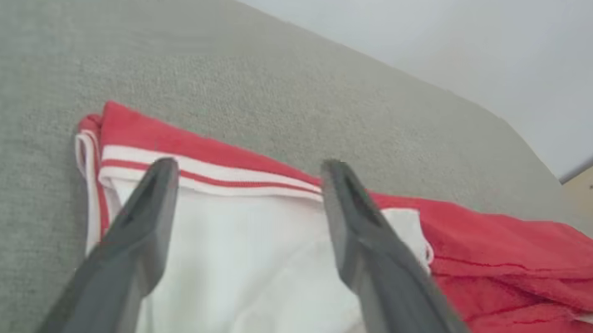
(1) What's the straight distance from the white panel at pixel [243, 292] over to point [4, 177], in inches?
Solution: Roughly 3.9in.
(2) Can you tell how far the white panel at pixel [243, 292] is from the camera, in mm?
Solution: Around 149mm.
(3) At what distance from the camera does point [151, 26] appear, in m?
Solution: It's about 0.252m away.
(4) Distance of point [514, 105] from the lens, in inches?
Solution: The depth is 38.4in.
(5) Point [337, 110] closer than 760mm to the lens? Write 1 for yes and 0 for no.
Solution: 1
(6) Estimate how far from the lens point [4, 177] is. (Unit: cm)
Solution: Approximately 13.4cm.
